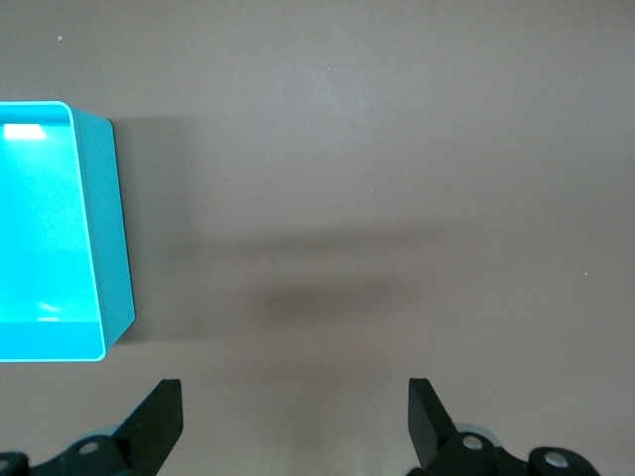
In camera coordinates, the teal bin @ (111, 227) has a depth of 0.517 m.
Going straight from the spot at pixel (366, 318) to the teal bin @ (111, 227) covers 0.385 m.
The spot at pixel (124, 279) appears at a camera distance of 0.557 m.
